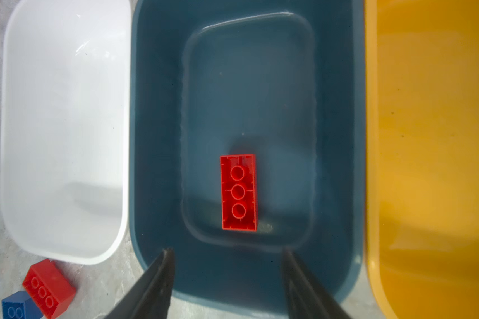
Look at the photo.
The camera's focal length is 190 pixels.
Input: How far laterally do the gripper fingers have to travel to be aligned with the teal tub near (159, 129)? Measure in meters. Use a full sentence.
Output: In the left-right direction, the teal tub near (159, 129) is displaced from the claw by 0.06 m left.
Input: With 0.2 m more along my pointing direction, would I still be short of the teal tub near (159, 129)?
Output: no
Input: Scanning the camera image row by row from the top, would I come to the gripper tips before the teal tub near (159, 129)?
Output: No.
